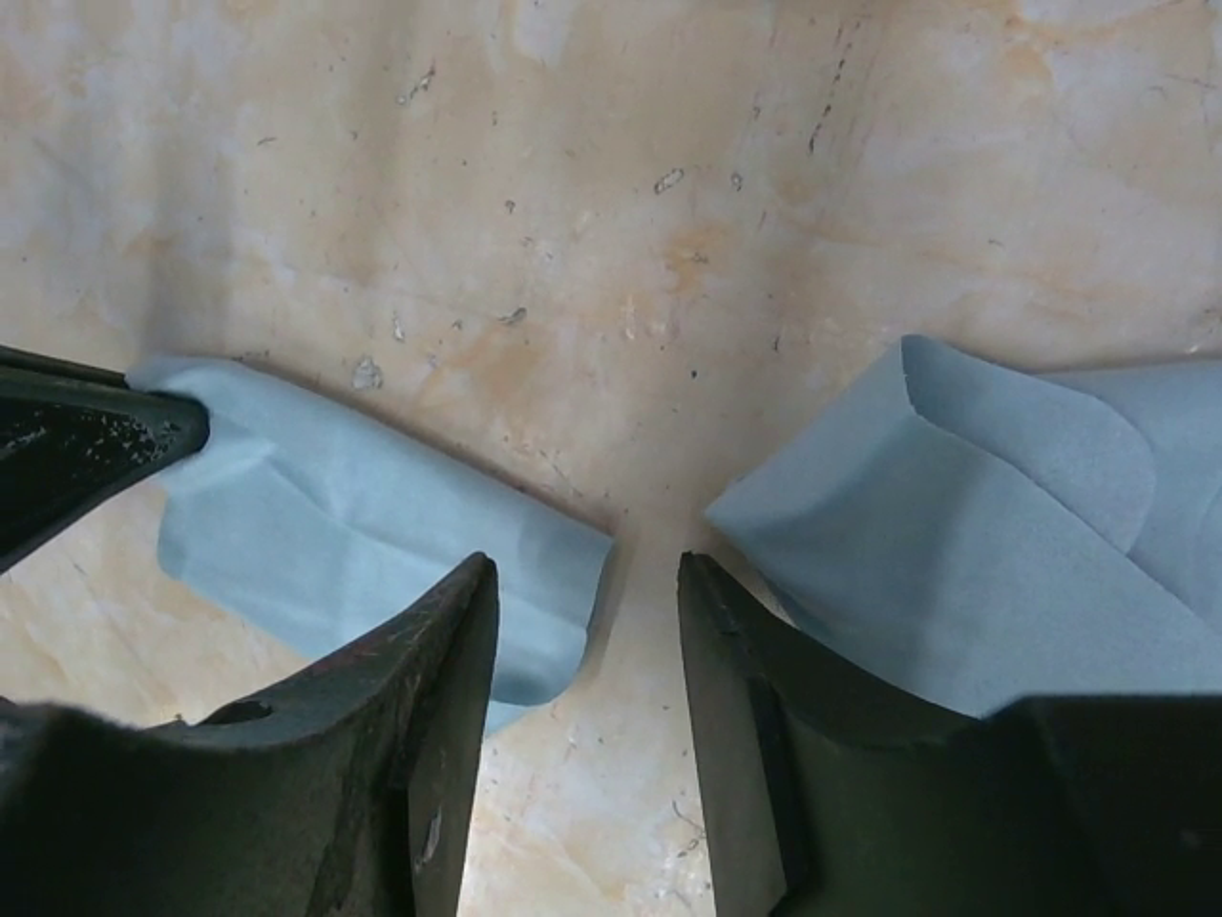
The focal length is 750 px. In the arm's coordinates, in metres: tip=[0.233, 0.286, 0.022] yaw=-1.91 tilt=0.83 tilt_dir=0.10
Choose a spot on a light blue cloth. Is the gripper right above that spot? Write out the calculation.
Light blue cloth: pixel (312, 520)
Going straight down, the gripper lands at: (611, 555)
Error right in the picture ≈ -0.083 m
Error up in the picture ≈ -0.001 m
Picture right, in the arm's axes = (cos(yaw), sin(yaw)) = (cos(-1.91), sin(-1.91)) = (-0.333, -0.943)
Picture up, in the arm's axes = (-sin(yaw), cos(yaw)) = (0.943, -0.333)
Move = error right × picture right + error up × picture up = -0.083 × (-0.333, -0.943) + (-0.001) × (0.943, -0.333) = (0.027, 0.079) m
Target = tip + move = (0.233, 0.286) + (0.027, 0.079) = (0.260, 0.365) m
Distance to move = √(0.027² + 0.079²) = 0.083 m
Lined up (within 0.02 m)? 0.083 ≥ 0.02, so no
